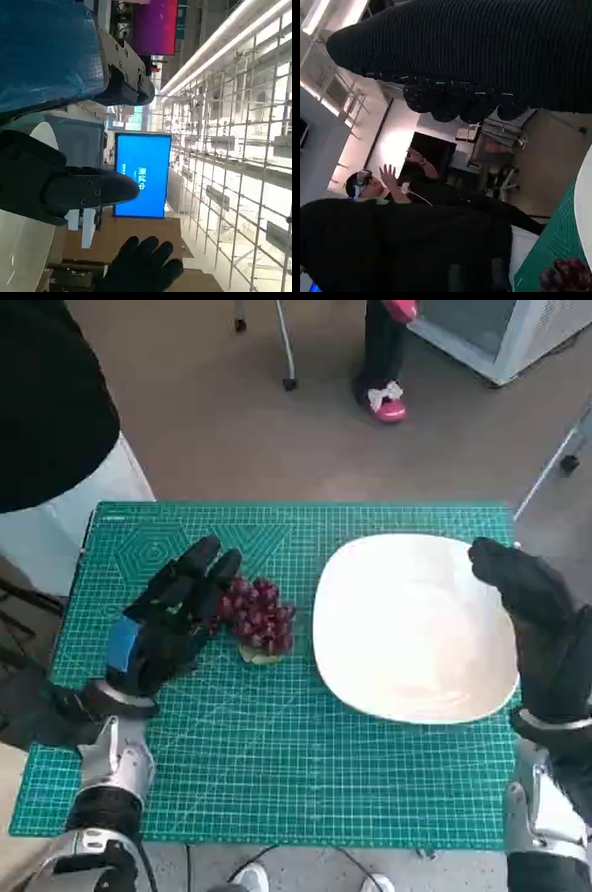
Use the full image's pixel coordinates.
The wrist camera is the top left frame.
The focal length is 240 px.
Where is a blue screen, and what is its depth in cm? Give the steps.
Position in the image: (141, 176)
Edges: (140, 217), (143, 132)
Size in pixels = √((143 − 140)² + (217 − 132)²) = 85 px
Actual size ≈ 53.6 cm
Depth = focal length × actual size ÷ size in pixels = 240 × 53.6 ÷ 85 = 151.3 cm
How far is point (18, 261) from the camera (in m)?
0.364
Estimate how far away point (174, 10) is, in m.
1.686
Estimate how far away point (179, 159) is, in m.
5.175
